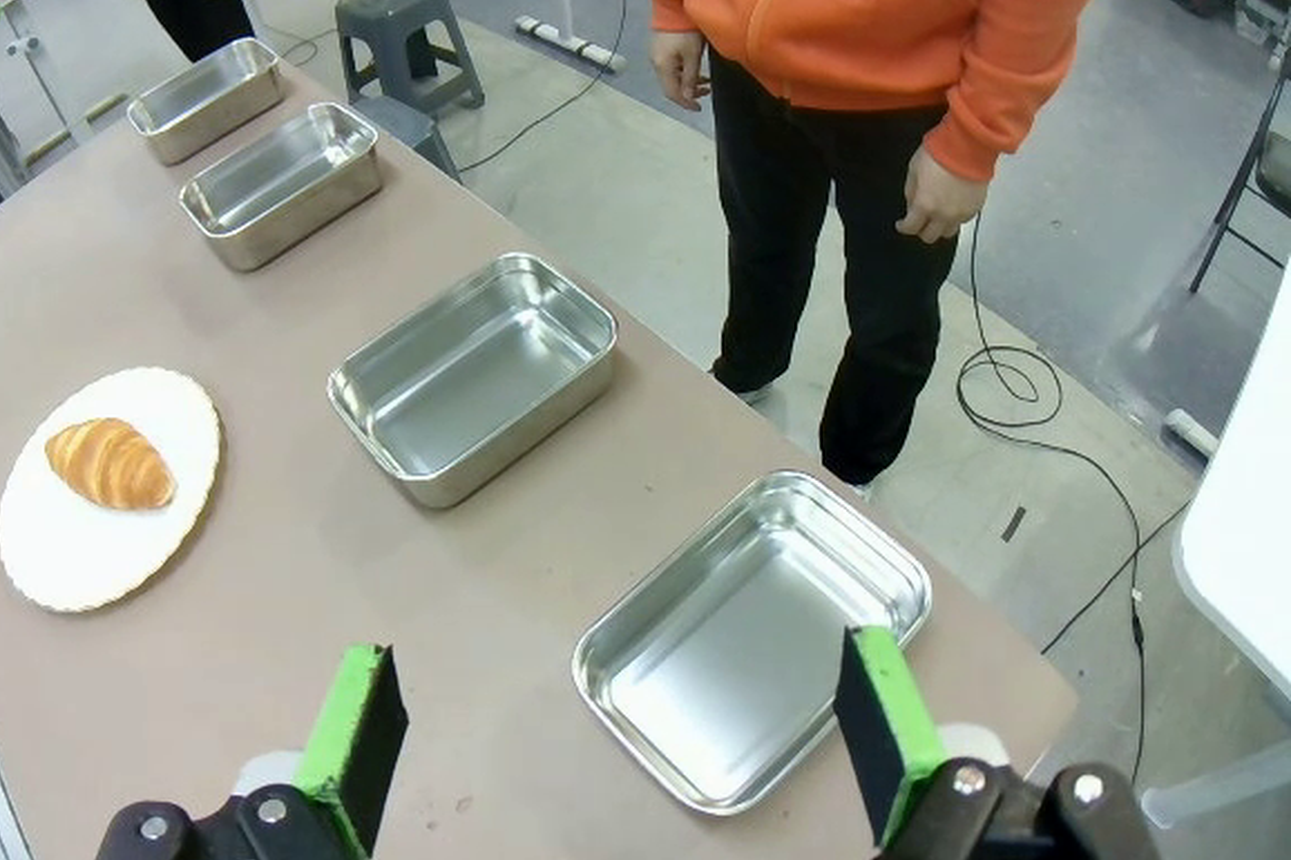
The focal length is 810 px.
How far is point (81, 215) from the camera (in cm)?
79.5
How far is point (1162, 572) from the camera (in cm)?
125.7
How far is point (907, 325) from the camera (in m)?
1.058
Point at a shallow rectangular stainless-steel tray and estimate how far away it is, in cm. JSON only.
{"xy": [713, 669], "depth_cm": 45.3}
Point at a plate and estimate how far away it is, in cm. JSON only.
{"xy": [77, 552], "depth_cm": 53.3}
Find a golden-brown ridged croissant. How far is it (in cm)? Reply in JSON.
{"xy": [101, 456], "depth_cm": 54.6}
